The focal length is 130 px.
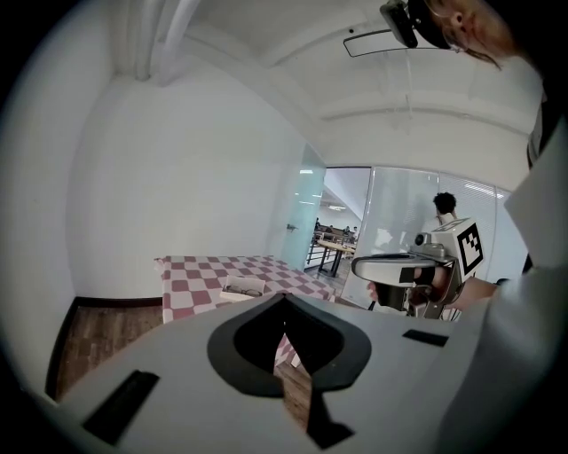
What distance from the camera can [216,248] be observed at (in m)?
1.348

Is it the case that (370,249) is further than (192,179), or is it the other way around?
(370,249)

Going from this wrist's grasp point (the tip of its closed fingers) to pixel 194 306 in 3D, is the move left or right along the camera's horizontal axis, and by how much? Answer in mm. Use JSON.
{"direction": "left", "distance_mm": 296}

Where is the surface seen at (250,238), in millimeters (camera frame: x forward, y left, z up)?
(1651, 420, -138)

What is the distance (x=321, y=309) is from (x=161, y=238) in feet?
4.521

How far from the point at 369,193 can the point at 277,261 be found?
203.0 cm

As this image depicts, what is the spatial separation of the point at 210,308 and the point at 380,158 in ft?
9.364

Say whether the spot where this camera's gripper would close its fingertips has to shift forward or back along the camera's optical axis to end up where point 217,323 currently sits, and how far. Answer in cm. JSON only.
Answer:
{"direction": "back", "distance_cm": 5.4}

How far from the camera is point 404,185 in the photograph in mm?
1681

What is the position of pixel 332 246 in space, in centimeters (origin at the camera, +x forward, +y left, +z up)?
(302.7, -113.3, -42.5)

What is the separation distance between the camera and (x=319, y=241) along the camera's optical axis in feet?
10.589

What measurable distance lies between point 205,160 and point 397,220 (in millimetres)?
2663

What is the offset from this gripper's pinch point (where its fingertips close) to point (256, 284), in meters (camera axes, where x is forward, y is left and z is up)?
(0.423, 0.122, -0.184)

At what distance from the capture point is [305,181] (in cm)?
221.3

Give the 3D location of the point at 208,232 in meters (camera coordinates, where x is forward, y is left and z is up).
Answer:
(1.247, 0.767, -0.048)

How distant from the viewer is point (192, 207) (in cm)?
108.0

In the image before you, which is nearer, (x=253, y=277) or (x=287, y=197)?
(x=253, y=277)

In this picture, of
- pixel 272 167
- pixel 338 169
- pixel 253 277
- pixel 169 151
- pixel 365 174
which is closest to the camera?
pixel 253 277

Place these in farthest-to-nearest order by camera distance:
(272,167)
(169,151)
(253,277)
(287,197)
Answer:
(287,197)
(272,167)
(169,151)
(253,277)

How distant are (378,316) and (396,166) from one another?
105.69 inches

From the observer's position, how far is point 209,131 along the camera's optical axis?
3.294 feet

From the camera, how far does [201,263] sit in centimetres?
65.4

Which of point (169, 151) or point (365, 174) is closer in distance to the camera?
point (169, 151)

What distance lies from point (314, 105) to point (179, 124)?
2.637m

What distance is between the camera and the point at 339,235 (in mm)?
3048

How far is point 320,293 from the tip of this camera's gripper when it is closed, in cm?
63.7

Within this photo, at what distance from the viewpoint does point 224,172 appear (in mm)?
1232
